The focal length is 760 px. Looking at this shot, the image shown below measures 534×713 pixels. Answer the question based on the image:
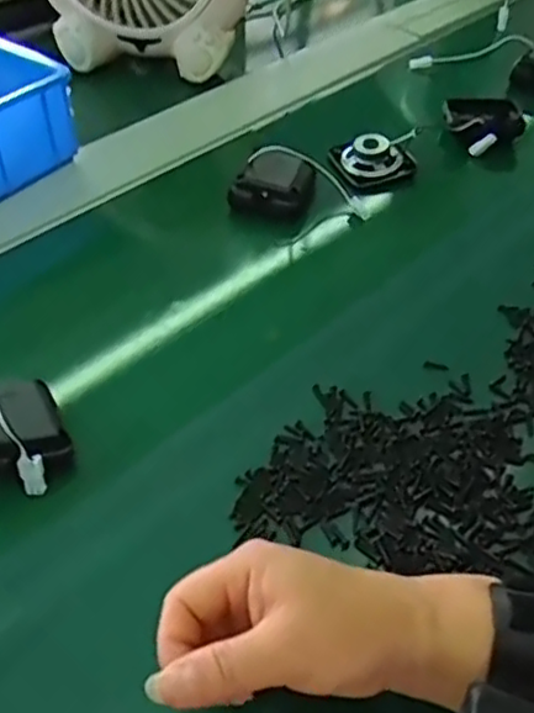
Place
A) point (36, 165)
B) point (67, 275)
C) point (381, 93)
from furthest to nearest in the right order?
1. point (381, 93)
2. point (67, 275)
3. point (36, 165)

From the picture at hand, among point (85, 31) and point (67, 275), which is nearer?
point (85, 31)

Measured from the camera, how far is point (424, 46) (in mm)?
917

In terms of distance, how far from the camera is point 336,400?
1.620 ft

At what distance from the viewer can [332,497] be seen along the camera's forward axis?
0.441 metres

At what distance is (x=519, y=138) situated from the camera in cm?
73.9

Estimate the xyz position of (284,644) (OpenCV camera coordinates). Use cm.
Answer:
(0.7, 11.7, 30.8)

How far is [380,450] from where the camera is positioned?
1.538 feet

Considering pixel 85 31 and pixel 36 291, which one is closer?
pixel 85 31

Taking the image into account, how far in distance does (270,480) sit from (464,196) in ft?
1.303

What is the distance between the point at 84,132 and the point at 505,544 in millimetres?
713

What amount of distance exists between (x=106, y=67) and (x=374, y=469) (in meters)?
0.612

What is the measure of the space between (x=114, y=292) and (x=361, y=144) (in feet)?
1.697

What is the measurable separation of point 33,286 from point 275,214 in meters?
0.551

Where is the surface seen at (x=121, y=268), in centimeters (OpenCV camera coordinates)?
(-20.8, -12.6, 107.8)

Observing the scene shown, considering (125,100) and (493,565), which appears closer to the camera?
(493,565)

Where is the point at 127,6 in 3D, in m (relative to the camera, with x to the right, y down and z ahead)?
(-0.148, -0.371, 0.795)

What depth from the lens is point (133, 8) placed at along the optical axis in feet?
2.606

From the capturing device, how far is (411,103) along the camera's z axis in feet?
3.903

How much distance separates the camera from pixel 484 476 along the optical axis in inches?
17.70

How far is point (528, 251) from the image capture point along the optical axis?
2.652ft

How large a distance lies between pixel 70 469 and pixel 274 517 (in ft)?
0.455

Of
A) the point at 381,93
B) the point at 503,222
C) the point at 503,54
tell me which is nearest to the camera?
the point at 503,222
